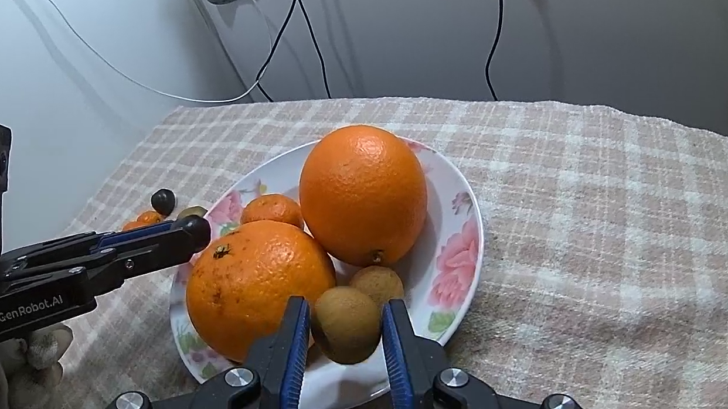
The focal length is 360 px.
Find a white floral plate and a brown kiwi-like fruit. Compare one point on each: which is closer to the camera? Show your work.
White floral plate: pixel (438, 272), depth ≈ 16.2 cm
Brown kiwi-like fruit: pixel (347, 319), depth ≈ 11.8 cm
Comparison: 11.8 < 16.2
Answer: brown kiwi-like fruit
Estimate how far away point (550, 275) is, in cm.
16.0
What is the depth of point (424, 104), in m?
0.297
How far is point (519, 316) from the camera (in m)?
0.153
